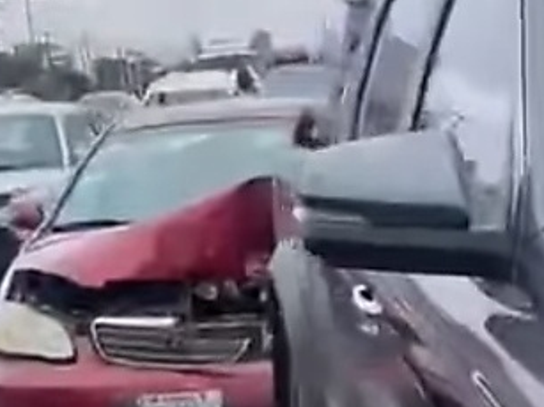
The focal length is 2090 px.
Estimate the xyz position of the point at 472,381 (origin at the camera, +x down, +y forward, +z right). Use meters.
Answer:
(0.28, 3.28, 0.31)

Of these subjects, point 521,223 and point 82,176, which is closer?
point 521,223

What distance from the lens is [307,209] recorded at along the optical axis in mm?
3416

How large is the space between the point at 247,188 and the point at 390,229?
4.78 meters

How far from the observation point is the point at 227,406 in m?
7.91

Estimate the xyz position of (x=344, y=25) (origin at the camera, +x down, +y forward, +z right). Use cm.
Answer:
(-92, 1078, 37)

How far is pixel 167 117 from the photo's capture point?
1015 cm

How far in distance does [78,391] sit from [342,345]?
3339 mm

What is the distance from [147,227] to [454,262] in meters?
5.10

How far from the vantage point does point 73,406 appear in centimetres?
808

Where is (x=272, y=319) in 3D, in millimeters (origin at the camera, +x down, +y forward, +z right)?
(386, 6953, 0)

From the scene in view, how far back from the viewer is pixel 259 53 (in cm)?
4400

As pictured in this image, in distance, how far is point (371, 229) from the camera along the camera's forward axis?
3.23 m

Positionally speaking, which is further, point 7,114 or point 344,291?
point 7,114

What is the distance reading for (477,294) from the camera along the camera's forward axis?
3434 mm

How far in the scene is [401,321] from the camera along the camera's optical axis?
3.96 meters

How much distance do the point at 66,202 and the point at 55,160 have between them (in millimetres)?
6387

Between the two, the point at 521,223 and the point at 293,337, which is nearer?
the point at 521,223

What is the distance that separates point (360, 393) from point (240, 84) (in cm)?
2573

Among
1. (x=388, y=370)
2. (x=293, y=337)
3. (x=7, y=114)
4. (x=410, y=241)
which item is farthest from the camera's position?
(x=7, y=114)

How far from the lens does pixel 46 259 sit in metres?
8.43

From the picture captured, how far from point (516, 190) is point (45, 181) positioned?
12.2 meters

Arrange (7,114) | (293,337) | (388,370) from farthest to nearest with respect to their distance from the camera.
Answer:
(7,114), (293,337), (388,370)
